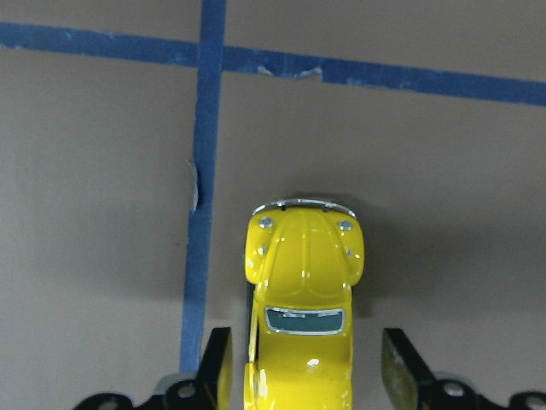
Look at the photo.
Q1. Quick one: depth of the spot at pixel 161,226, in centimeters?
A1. I'd say 17.6 cm.

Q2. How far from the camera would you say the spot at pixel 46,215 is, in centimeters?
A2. Depth: 17.4 cm.

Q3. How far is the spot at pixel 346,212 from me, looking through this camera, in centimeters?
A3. It's 17.0 cm away.

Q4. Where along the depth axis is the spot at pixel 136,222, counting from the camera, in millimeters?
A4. The depth is 175 mm.

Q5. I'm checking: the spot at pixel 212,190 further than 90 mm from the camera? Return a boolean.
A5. True

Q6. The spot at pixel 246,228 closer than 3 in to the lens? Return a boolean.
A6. False

